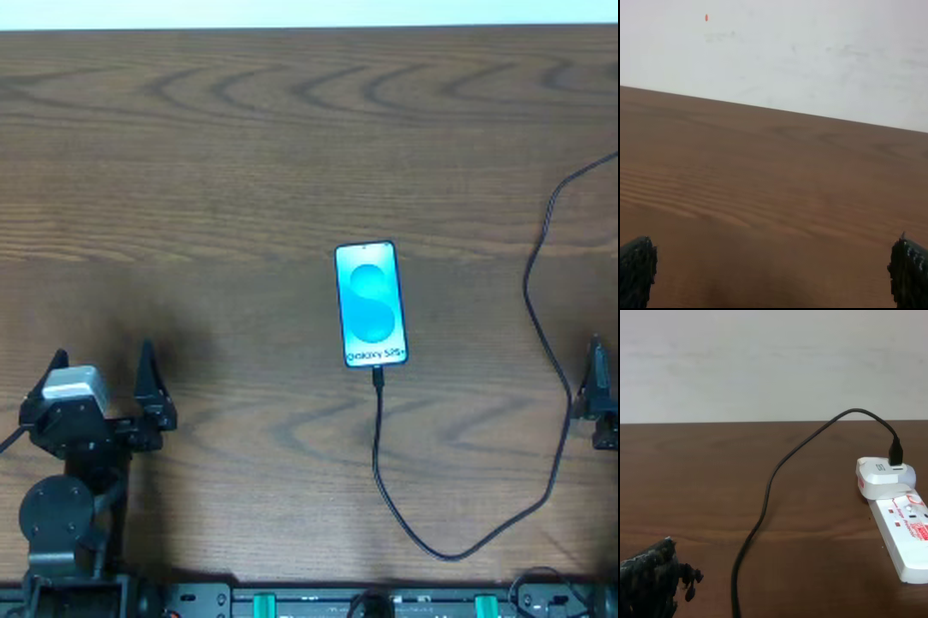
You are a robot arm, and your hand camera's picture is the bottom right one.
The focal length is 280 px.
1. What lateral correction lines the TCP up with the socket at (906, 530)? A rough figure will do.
0.11 m to the right
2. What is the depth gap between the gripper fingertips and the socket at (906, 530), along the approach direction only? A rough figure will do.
0.18 m
